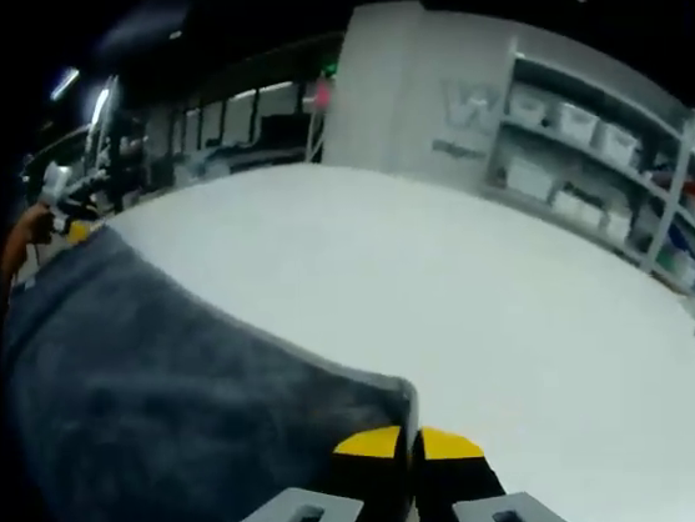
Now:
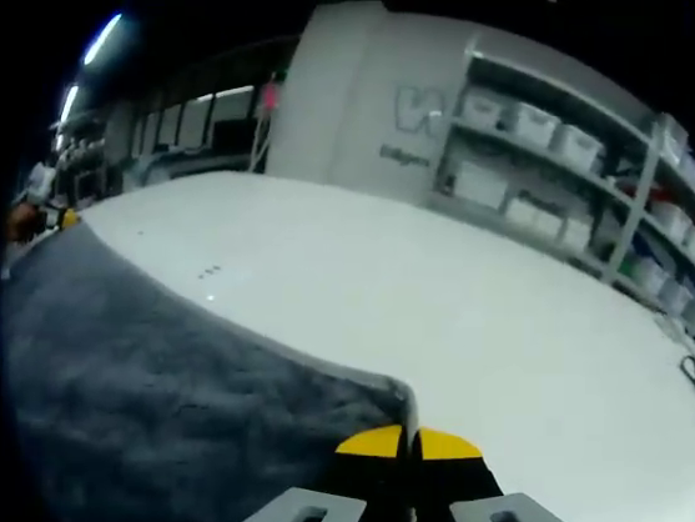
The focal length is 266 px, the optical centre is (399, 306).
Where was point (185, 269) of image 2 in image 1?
[373, 231]
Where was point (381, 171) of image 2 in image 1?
[435, 164]
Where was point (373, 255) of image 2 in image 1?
[486, 234]
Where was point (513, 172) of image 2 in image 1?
[558, 167]
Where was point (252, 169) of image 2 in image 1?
[309, 161]
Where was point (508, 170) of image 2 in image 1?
[554, 164]
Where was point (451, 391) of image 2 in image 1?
[555, 299]
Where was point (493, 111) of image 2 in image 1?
[538, 109]
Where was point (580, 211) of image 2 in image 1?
[620, 204]
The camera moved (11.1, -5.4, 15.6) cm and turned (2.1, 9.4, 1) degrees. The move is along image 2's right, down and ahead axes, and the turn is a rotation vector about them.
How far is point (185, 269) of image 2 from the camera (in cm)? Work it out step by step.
In image 1: (373, 231)
Lens distortion: too large to triangulate
Depth ≈ 19.2 cm
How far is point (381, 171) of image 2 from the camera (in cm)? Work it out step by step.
In image 1: (435, 164)
Lens distortion: too large to triangulate
Depth ≈ 227.8 cm
